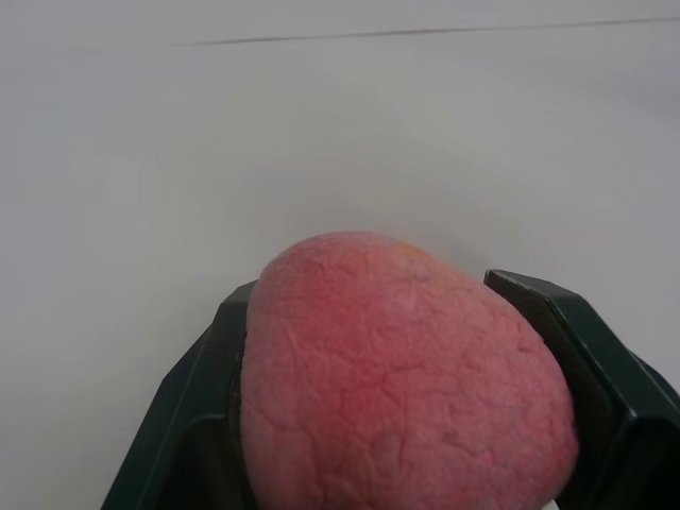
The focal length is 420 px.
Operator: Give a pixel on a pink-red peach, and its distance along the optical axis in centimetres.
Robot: (404, 383), 5.4 centimetres
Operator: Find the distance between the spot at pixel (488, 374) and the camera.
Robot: 5.6 centimetres
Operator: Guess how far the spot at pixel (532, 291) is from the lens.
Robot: 7.5 centimetres
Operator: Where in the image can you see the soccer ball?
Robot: can't see any soccer ball
